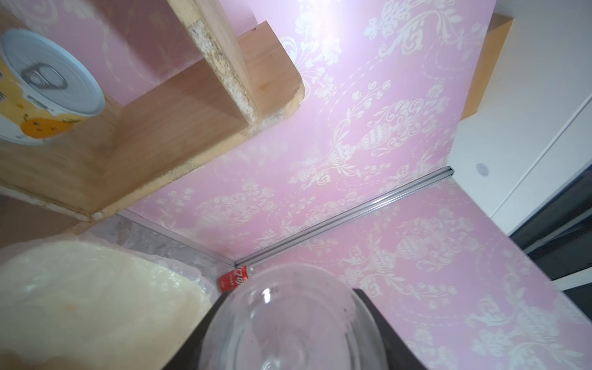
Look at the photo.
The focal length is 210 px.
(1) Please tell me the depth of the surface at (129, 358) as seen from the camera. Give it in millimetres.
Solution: It's about 264 millimetres away.
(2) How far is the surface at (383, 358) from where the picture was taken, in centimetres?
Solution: Roughly 6.2 centimetres.
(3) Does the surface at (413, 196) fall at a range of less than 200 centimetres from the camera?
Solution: Yes.
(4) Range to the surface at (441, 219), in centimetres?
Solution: 75.7 centimetres, roughly.
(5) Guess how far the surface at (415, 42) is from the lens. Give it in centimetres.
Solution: It's roughly 43.9 centimetres from the lens.
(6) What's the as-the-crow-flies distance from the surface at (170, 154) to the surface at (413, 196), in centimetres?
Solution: They're about 86.6 centimetres apart.
